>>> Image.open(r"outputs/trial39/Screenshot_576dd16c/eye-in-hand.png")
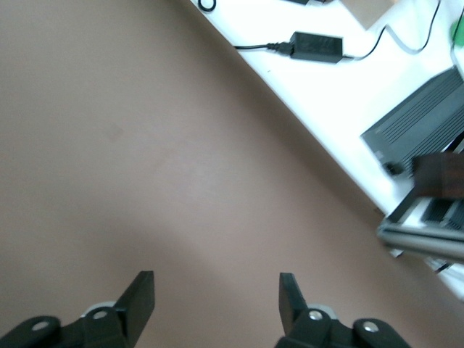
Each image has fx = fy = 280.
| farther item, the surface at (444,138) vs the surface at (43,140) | the surface at (444,138) |
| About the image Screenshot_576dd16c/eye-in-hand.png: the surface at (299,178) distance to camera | 55 centimeters |
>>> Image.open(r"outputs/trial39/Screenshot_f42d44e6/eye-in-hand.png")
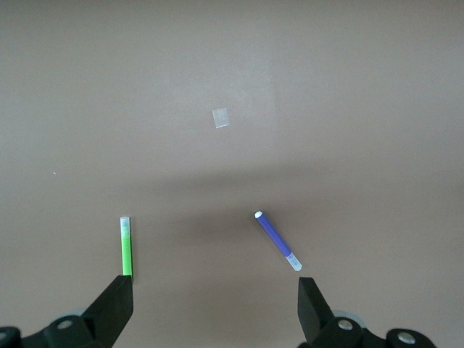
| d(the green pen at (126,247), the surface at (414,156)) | 54 centimeters |
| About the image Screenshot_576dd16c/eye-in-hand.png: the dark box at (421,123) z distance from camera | 55 centimeters |
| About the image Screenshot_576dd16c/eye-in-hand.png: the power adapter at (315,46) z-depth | 54 centimeters |
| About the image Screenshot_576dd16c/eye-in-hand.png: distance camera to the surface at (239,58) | 54 centimeters |
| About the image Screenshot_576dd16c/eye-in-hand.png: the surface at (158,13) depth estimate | 52 centimeters |
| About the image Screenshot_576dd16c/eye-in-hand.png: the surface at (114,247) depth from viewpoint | 49 centimeters |
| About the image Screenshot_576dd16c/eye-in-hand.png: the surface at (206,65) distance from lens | 53 centimeters |
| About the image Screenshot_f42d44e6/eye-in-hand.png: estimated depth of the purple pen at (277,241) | 50 centimeters |
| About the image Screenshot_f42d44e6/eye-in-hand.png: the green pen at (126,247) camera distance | 51 centimeters |
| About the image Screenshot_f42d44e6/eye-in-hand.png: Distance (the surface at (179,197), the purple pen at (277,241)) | 19 centimeters |
